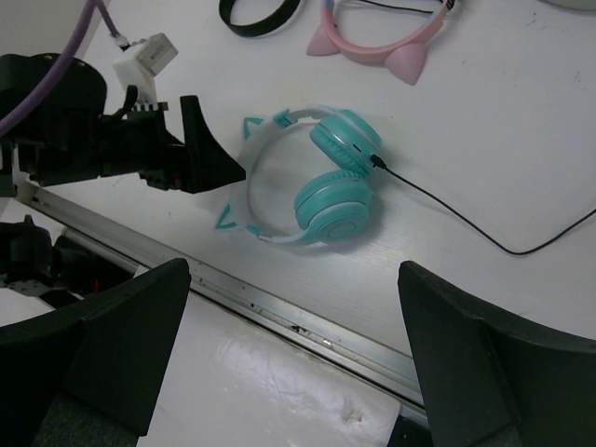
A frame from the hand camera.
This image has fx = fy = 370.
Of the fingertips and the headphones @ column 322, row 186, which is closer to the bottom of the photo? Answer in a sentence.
The fingertips are nearer the bottom of the photo than the headphones @ column 322, row 186.
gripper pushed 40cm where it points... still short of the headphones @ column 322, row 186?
No.
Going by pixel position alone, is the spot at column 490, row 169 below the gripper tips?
No.
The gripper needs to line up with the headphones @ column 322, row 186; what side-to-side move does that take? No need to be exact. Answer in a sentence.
The left/right displacement of the headphones @ column 322, row 186 relative to the tool tip is 0.02m right.
